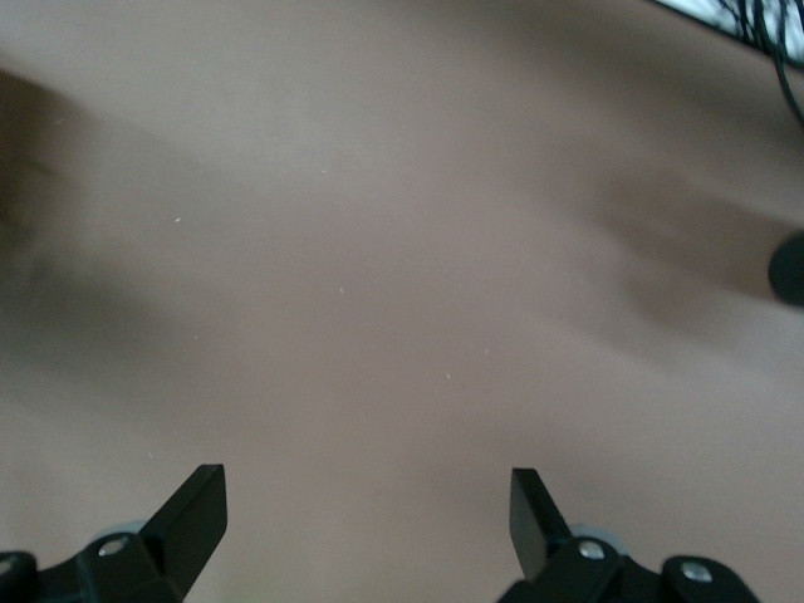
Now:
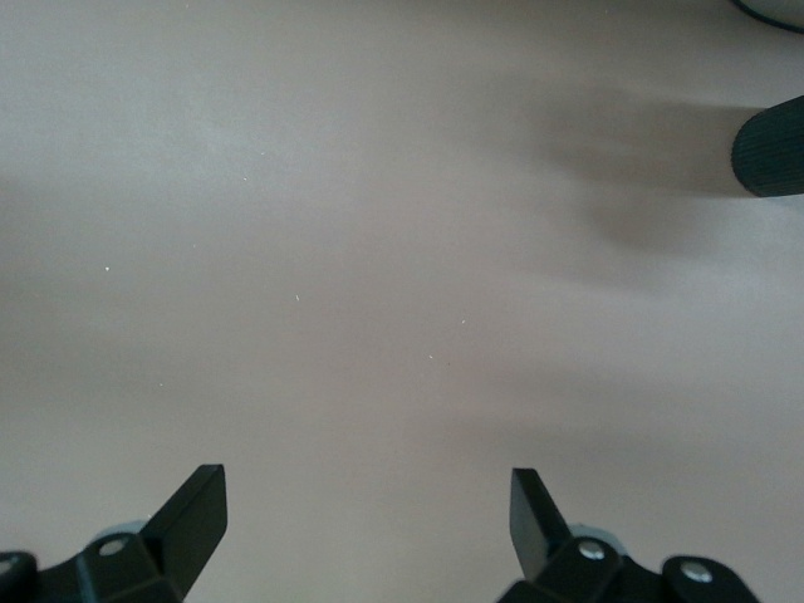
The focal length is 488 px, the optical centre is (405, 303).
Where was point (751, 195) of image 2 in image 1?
[780, 302]
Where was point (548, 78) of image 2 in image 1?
[619, 151]
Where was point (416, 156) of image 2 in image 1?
[483, 190]
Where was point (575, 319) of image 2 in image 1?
[590, 375]
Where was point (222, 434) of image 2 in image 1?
[239, 397]
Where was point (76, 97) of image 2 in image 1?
[193, 62]
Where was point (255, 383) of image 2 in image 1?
[281, 359]
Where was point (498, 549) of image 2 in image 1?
[464, 572]
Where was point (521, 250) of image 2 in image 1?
[557, 300]
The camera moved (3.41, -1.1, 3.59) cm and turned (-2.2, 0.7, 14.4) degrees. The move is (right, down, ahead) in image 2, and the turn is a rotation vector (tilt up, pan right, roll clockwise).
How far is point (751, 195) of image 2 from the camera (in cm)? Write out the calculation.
Match in image 1: (780, 302)
Lens distortion: small
With the camera's turn undone = (780, 302) rotated by (2.2, -0.7, -14.4) degrees = (758, 191)
Disparity in x = 758 - 751 = 7 px, too small to triangulate
Depth ≈ 54.1 cm
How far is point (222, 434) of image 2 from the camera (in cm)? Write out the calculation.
Match in image 1: (239, 397)
Lens distortion: small
With the camera's turn undone = (239, 397) rotated by (2.2, -0.7, -14.4) degrees = (260, 417)
Disparity in x = 260 - 222 = 38 px
Pixels from centre = 260 - 405 = -145 px
Depth = (focal length · move right - pixels from centre · move ahead) / disparity = (488 · 3.41 - (-145) · 3.59) / 38 = (1664.08 - (-520.55)) / 38 = 2184.63 / 38 = 57.5 cm
